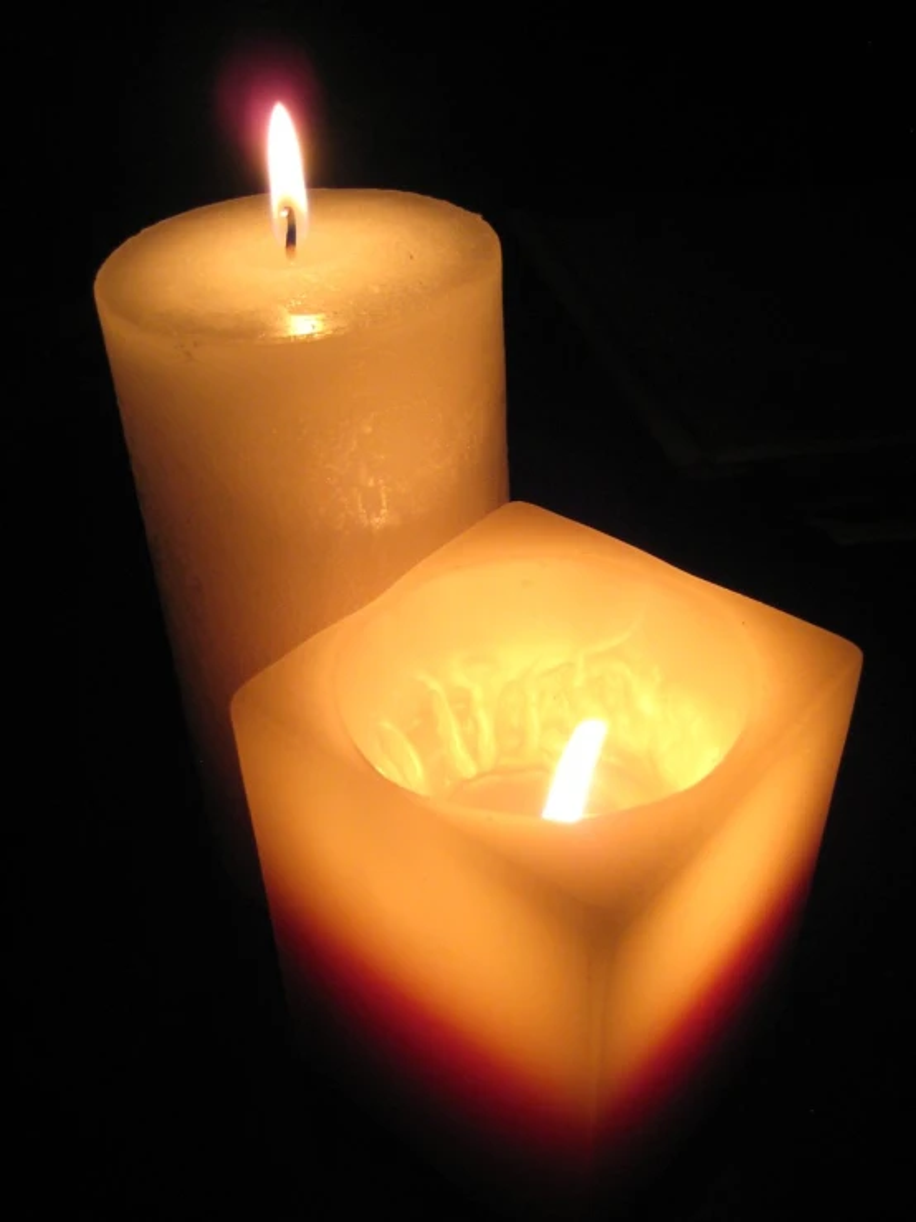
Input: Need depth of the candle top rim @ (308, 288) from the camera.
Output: roughly 13.7 in
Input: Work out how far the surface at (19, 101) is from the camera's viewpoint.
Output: roughly 18.4 in
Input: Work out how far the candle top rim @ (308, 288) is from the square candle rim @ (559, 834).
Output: roughly 4.5 in
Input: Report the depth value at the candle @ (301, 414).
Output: roughly 13.2 in
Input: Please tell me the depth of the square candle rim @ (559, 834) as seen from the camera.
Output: roughly 11.6 in
